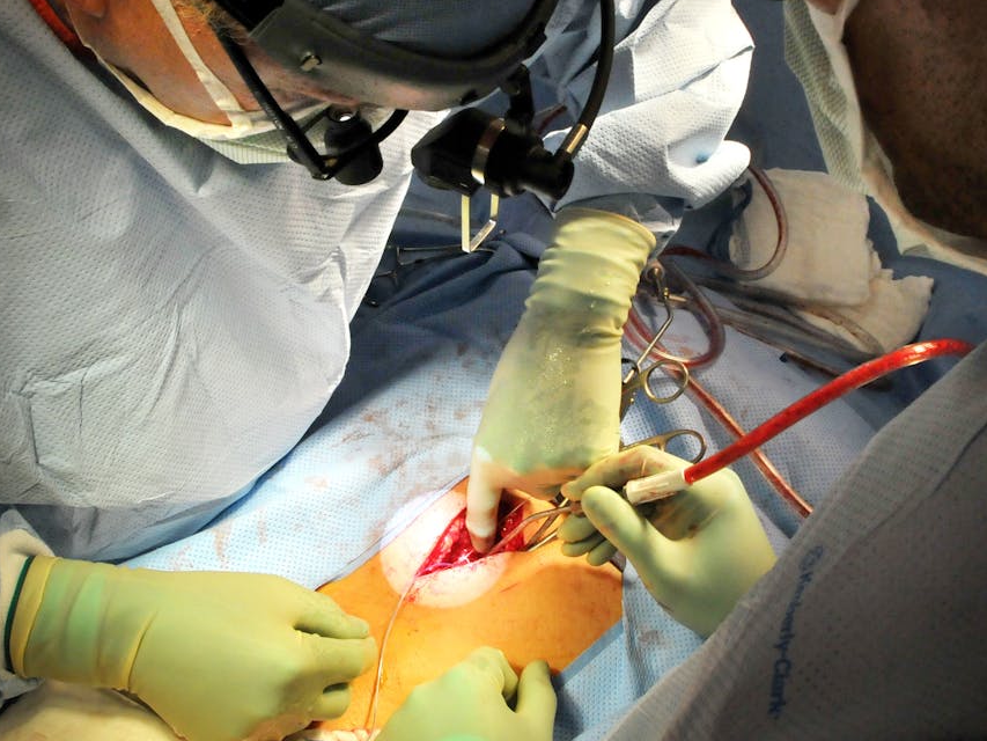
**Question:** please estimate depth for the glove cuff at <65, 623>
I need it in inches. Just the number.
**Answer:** 25.8

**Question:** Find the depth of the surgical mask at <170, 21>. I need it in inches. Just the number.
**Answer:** 20.7

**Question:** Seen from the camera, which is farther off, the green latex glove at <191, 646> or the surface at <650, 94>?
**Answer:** surface at <650, 94>

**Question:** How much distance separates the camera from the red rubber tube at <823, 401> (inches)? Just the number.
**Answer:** 24.5

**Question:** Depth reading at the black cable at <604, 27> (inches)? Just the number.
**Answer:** 26.4

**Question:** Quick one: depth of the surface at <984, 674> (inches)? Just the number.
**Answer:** 17.1

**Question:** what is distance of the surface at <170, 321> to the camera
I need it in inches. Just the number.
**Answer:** 26.5

